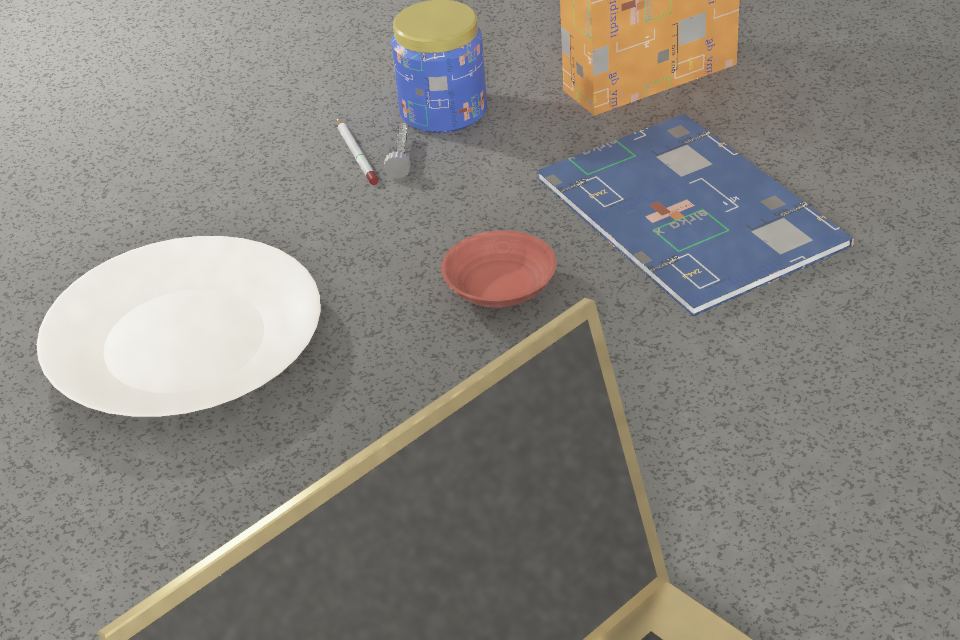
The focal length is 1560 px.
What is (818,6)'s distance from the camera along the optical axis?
160.5 centimetres

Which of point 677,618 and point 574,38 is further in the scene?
point 574,38

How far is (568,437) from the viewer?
0.93 meters

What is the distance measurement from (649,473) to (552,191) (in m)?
0.36

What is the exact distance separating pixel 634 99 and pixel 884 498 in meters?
0.55

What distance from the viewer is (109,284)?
50.83 inches

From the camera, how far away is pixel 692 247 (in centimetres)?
128.8

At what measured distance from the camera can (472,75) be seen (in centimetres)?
143.6

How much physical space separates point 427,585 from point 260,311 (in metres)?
0.45

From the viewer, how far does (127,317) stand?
1.27 m

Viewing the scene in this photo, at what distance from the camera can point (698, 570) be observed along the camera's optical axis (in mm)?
1031

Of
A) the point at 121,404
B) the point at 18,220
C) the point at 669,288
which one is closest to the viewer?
the point at 121,404

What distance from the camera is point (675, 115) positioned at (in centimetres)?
146.3

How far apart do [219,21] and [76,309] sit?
508 millimetres

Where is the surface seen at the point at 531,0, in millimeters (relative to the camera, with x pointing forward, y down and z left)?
(1656, -339, -55)

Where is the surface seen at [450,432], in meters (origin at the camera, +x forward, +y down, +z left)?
(0.865, 0.062, 0.016)

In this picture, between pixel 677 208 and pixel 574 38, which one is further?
pixel 574 38
